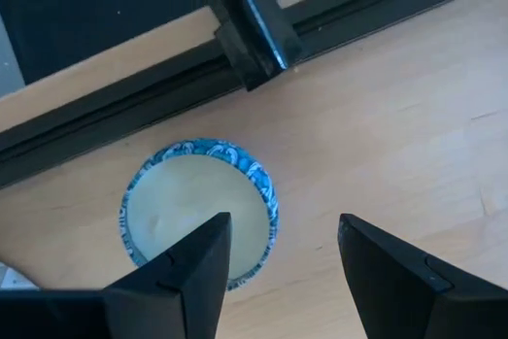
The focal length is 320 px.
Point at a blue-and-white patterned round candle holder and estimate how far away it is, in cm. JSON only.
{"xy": [203, 179], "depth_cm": 12.0}
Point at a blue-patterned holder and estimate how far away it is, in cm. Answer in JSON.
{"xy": [218, 149], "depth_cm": 11.8}
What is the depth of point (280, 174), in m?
0.151
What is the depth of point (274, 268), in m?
0.162
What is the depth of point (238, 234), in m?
0.125
